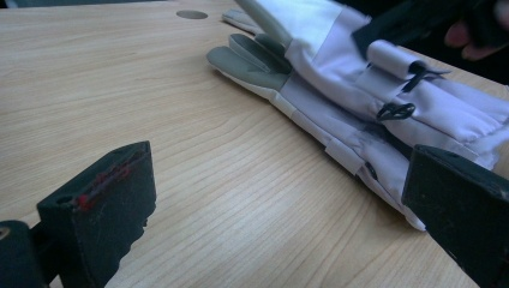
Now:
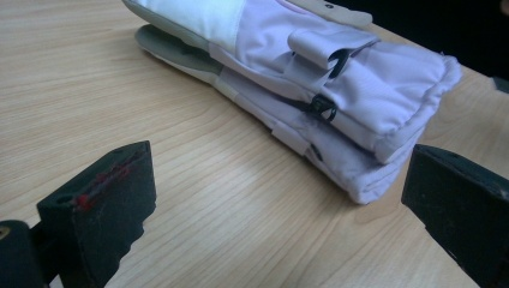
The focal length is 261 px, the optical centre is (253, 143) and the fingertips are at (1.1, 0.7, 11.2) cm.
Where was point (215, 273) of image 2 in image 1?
[240, 273]
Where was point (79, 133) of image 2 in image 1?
[109, 144]
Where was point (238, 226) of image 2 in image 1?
[260, 228]
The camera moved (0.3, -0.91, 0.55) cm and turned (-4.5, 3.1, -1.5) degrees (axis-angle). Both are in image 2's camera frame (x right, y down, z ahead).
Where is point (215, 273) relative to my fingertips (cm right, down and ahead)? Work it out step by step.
Match in image 1: (240, 273)
Lens distortion: small
Without the rotation = (240, 273) rotated by (4.5, -3.1, 1.5) degrees = (223, 248)
Shift in y = 248 - 273 = -25 px
Pixels from centre = 248 - 143 = 105 px
Depth = (focal length × move down - pixels from centre × move ahead) / shift = (261 × (-0.91) - 105 × 0.55) / (-25) = (-237.51 - 57.75) / (-25) = -295.26 / (-25) = 11.8 cm
Right of the camera = (x - centre x) × depth / focal length = (215 - 253) × 11.8 / 261 = -1.7 cm
Down from the camera = (y - centre y) × depth / focal length = (273 - 143) × 11.8 / 261 = 5.9 cm
Offset = (right, down, depth) - fingertips = (-1.7, 5.9, 11.8) - (1.1, 0.7, 11.2) = (-2.8, 5.2, 0.6) cm
Between the fingers? no
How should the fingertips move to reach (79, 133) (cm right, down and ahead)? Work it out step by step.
Match in image 1: (109, 144)
Lens distortion: small
Without the rotation = (109, 144) rotated by (4.5, -3.1, 1.5) degrees = (90, 119)
Shift in y = 119 - 133 = -14 px
Pixels from centre = 119 - 143 = -24 px
Depth = (focal length × move down - pixels from centre × move ahead) / shift = (261 × (-0.91) - (-24) × 0.55) / (-14) = (-237.51 - (-13.2)) / (-14) = -224.31 / (-14) = 16.0 cm
Right of the camera = (x - centre x) × depth / focal length = (79 - 253) × 16.0 / 261 = -10.7 cm
Down from the camera = (y - centre y) × depth / focal length = (133 - 143) × 16.0 / 261 = -0.6 cm
Offset = (right, down, depth) - fingertips = (-10.7, -0.6, 16.0) - (1.1, 0.7, 11.2) = (-11.8, -1.3, 4.8) cm
Between the fingers? no
